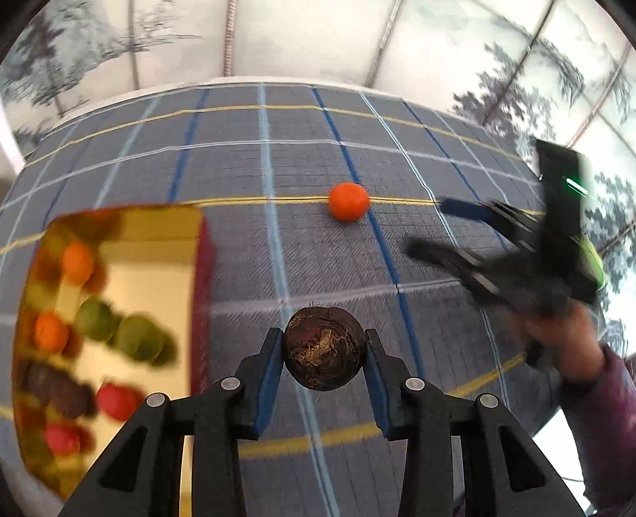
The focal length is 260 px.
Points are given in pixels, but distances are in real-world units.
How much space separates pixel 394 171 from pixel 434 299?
183mm

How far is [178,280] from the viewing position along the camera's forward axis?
18.9 centimetres

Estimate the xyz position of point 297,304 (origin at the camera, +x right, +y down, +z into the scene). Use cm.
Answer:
(-1.6, 3.7, 20.0)

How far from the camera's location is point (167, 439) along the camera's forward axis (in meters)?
0.048

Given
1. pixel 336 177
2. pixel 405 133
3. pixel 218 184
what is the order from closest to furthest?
pixel 218 184 → pixel 336 177 → pixel 405 133

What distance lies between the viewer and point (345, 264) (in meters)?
0.228

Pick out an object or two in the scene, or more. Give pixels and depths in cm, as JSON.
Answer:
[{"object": "red tin", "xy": [202, 287], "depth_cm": 16.0}, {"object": "grey checked tablecloth", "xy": [278, 163], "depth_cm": 28.4}, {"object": "dark brown round fruit", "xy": [323, 353], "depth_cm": 9.9}, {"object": "orange fruit", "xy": [348, 201], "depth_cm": 23.4}]

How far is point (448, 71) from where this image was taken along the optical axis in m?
0.637

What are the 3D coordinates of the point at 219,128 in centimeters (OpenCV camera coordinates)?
(-13.8, -18.4, 30.7)

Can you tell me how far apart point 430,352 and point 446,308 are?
0.050 metres

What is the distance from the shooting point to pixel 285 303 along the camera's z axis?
0.199 m

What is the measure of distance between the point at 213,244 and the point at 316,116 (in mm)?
276

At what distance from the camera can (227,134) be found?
0.301 m

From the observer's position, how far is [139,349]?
131mm

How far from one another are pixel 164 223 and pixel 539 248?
1.032 ft

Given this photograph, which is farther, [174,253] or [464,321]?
[464,321]

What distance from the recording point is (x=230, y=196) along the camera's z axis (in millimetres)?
245

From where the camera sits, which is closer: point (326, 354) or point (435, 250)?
point (326, 354)
